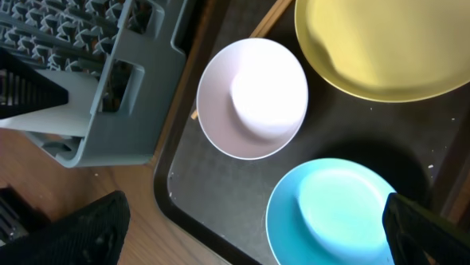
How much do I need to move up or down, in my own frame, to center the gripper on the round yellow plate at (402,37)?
Up: 1.6 inches
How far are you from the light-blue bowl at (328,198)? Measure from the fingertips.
7.4 inches
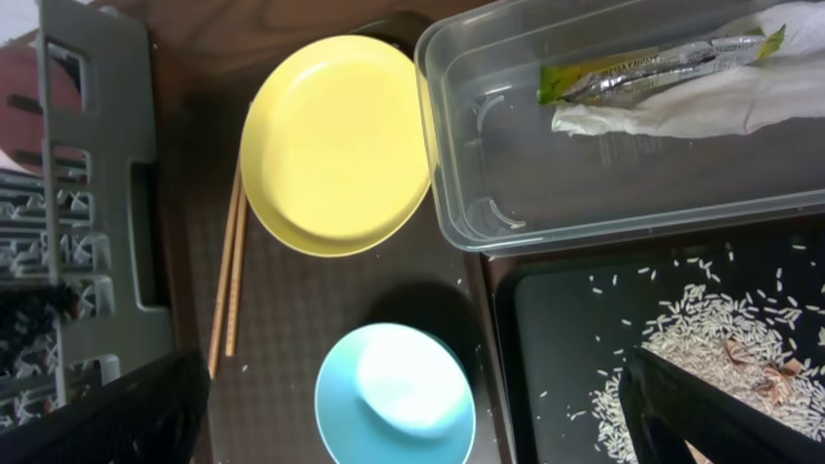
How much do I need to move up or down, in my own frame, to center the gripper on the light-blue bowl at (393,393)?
Down: 7.4 inches
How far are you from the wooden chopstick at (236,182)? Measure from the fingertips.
14.0 inches
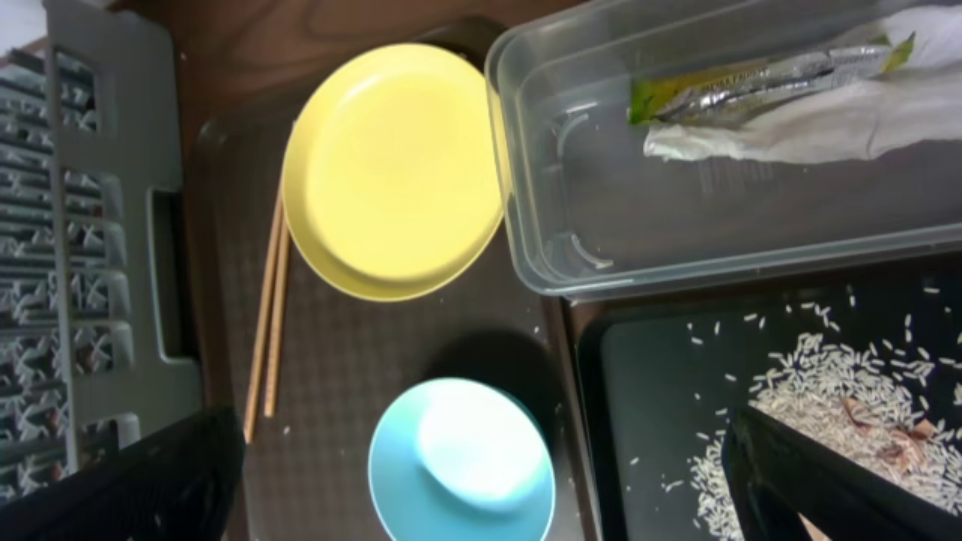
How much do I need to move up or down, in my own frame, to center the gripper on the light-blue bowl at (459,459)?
Down: 7.5 inches
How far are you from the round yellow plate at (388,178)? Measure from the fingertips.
11.9 inches
